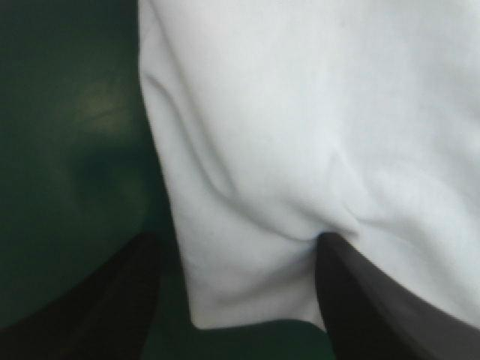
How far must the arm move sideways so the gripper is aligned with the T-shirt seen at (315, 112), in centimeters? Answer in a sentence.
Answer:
The lateral offset of the T-shirt seen at (315, 112) from the gripper fingertips is 2.1 centimeters right.
